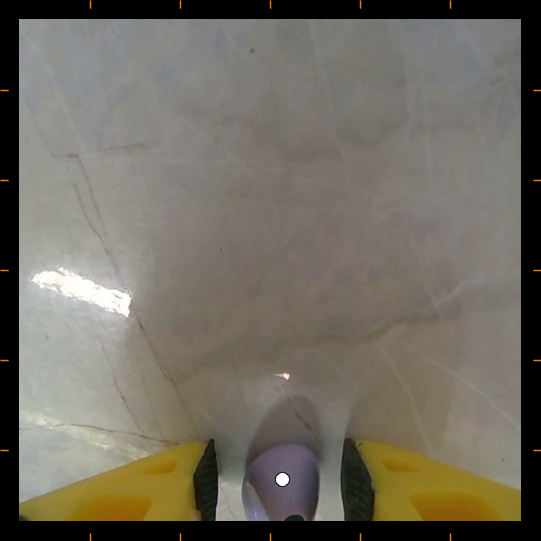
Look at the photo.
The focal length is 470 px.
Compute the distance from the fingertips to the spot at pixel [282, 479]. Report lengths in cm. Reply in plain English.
Around 0.7 cm to the spot at pixel [282, 479].
